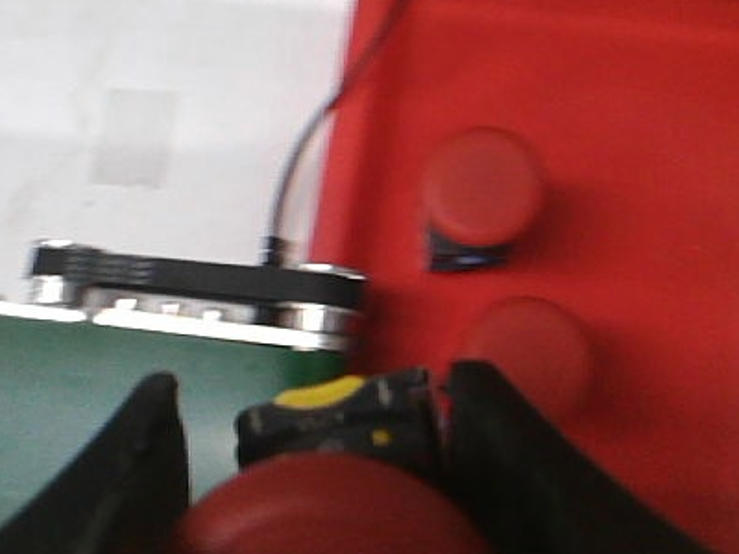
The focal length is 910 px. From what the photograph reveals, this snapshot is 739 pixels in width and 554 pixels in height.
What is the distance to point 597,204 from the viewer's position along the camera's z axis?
352mm

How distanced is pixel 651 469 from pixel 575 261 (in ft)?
0.253

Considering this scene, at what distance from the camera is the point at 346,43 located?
0.335m

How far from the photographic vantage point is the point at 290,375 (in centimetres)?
27.4

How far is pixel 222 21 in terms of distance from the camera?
1.199ft

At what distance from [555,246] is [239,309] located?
0.430 ft

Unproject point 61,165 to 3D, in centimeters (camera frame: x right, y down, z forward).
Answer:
(-12.3, -4.4, 35.4)

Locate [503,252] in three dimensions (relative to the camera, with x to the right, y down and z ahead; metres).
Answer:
(0.045, -0.009, 0.311)

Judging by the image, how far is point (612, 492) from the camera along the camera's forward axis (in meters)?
0.087

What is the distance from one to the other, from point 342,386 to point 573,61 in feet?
0.905

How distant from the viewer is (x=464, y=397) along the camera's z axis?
0.107m

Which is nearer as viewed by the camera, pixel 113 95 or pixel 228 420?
pixel 228 420

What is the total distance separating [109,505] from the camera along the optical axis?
8.2 cm

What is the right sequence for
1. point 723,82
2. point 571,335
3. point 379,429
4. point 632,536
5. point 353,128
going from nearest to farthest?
point 632,536 → point 379,429 → point 571,335 → point 353,128 → point 723,82

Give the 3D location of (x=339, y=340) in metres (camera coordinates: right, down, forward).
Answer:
(-0.009, 0.019, 0.278)

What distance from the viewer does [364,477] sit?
0.092 meters

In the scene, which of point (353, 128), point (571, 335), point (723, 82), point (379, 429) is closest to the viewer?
point (379, 429)

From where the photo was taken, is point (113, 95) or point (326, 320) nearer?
point (326, 320)

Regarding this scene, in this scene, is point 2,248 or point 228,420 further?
point 2,248

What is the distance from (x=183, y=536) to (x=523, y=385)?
18.8 centimetres

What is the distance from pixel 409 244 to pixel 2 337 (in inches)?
5.90

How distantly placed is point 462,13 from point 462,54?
0.018 metres

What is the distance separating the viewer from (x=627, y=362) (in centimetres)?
34.3
